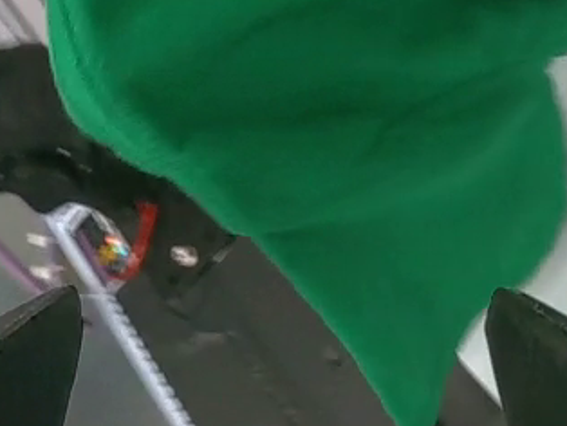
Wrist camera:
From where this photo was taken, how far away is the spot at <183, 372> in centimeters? 46.7 cm
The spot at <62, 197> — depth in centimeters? 44.6 cm
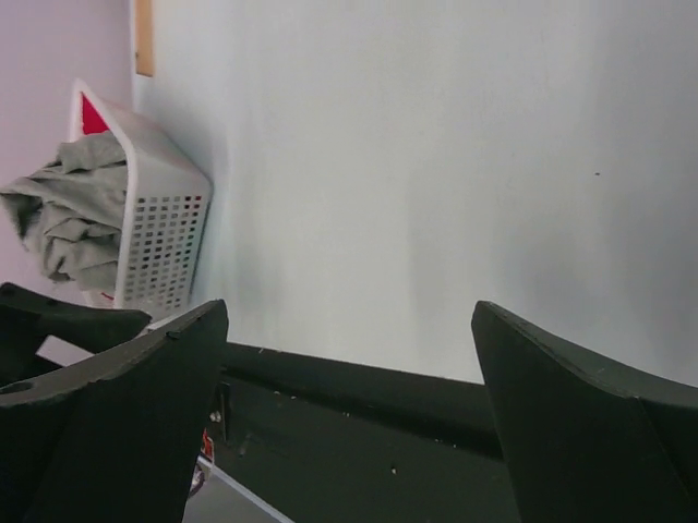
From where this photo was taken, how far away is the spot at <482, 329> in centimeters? 14.4 cm
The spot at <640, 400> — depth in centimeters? 6.9 cm
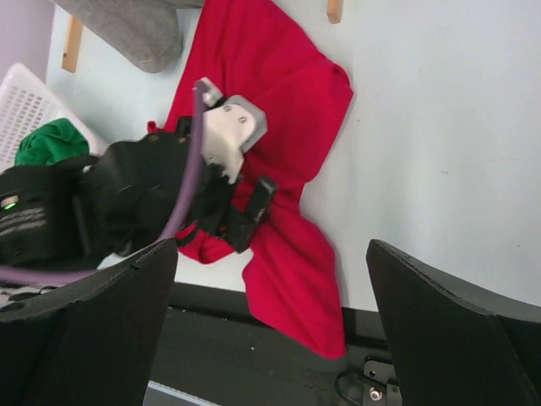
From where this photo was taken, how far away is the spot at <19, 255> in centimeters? 22.1 cm
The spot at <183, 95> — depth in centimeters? 53.4 cm
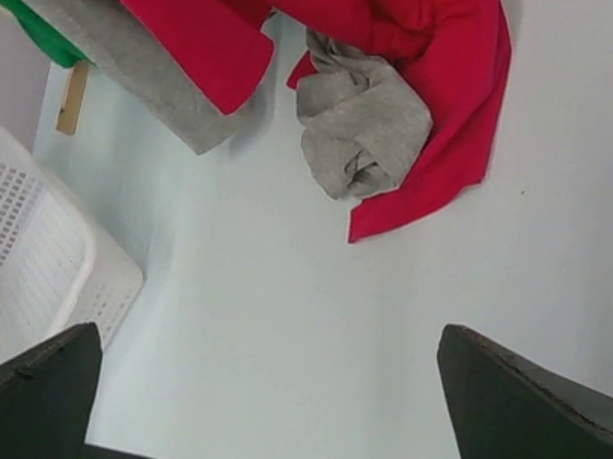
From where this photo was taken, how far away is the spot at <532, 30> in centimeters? 46.6 cm
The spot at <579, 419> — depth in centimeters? 8.5 cm
